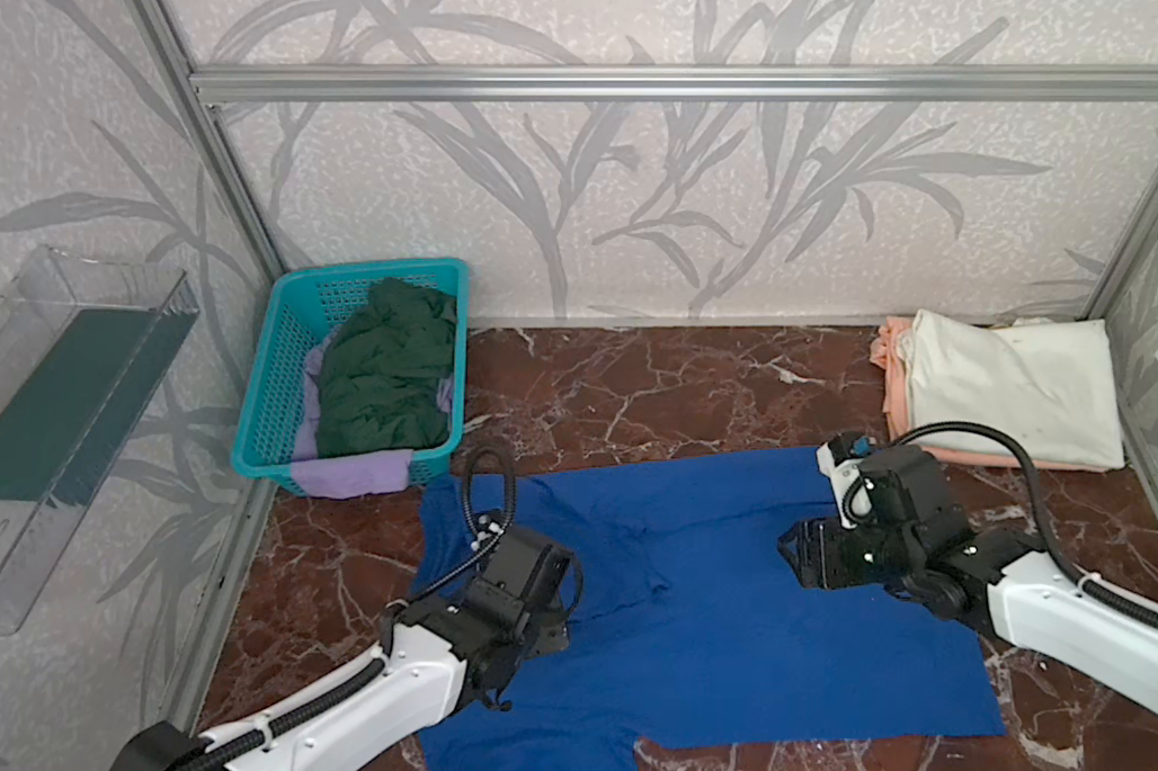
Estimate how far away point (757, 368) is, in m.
1.194
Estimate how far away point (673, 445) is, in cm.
109.9
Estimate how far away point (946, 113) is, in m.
1.036
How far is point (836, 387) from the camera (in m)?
1.170
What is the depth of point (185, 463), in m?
0.995
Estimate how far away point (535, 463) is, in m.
1.084
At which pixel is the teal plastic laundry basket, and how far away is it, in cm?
(301, 304), 117.7 cm
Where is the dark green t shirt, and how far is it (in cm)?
(384, 370), 108.7 cm
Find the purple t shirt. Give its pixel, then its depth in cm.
(341, 476), 94.5 cm
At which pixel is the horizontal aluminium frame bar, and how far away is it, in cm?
(1134, 83), 96.6 cm
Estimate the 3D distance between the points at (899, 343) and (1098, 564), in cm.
37.2
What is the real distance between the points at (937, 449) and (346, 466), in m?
0.727
